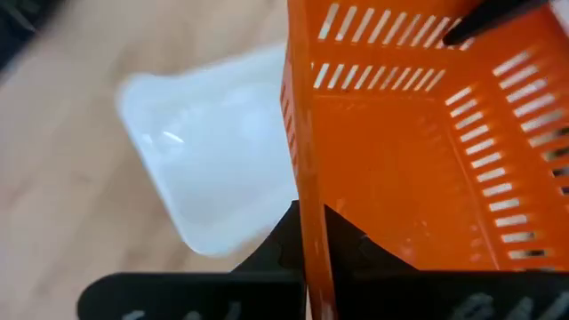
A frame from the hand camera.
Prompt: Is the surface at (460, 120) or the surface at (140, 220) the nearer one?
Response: the surface at (460, 120)

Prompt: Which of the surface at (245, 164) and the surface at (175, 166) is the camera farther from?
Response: the surface at (245, 164)

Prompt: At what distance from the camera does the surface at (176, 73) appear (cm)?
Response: roughly 28.1 centimetres

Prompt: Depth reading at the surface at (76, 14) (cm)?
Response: roughly 25.0 centimetres

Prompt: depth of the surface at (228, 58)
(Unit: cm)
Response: roughly 30.2 centimetres

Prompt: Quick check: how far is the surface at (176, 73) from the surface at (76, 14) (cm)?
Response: roughly 9.3 centimetres

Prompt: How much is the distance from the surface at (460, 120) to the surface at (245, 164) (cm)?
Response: roughly 19.4 centimetres

